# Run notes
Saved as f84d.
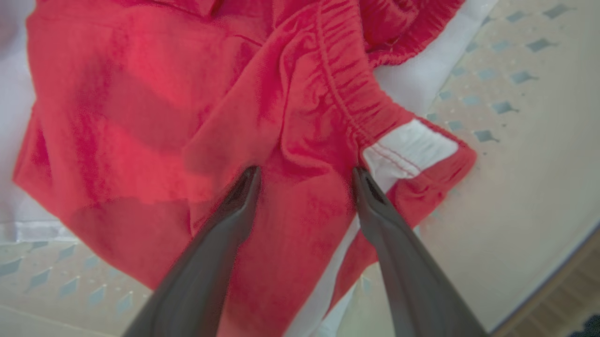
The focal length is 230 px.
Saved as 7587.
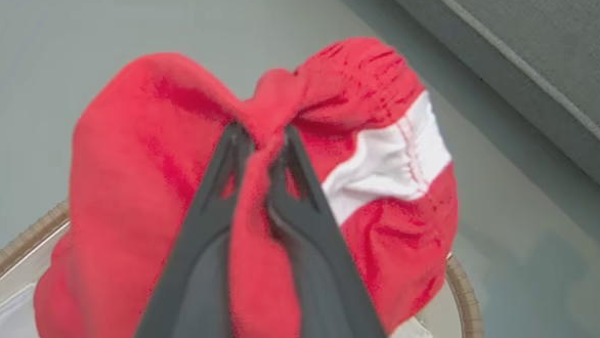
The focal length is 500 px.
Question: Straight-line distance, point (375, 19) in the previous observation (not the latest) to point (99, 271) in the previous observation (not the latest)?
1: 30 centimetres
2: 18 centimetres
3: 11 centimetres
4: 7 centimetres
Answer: 2

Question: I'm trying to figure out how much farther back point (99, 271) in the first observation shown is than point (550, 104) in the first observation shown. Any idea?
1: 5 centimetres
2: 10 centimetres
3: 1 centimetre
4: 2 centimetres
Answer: 4

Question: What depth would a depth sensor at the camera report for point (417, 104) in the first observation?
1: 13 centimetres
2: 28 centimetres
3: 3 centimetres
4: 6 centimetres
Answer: 1

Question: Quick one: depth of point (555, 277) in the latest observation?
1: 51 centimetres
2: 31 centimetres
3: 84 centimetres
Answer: 1

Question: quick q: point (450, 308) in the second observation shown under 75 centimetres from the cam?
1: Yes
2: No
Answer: 1

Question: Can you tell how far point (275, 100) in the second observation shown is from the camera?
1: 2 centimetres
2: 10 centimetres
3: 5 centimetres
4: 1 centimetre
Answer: 2

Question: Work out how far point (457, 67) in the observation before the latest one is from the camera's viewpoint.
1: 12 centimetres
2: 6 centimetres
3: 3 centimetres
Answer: 1

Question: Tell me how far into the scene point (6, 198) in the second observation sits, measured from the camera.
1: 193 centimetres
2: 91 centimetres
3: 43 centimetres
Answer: 3

